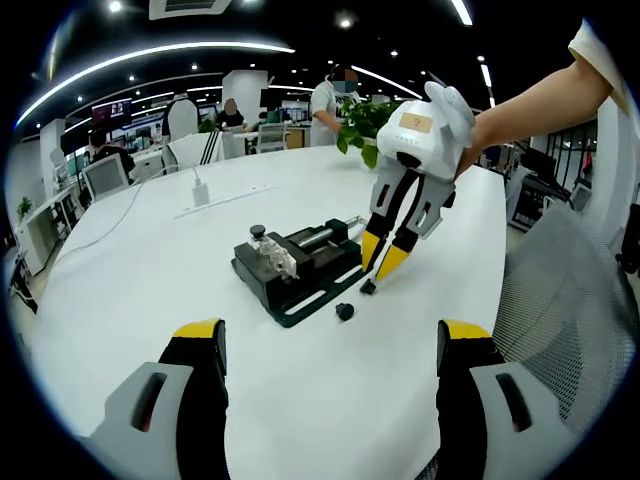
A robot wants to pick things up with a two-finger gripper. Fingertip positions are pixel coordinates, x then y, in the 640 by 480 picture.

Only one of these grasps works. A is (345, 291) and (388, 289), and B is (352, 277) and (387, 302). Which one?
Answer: B

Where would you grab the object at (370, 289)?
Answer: [[352, 303], [379, 276]]

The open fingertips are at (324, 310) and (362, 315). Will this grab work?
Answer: Yes

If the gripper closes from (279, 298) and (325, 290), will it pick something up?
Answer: No

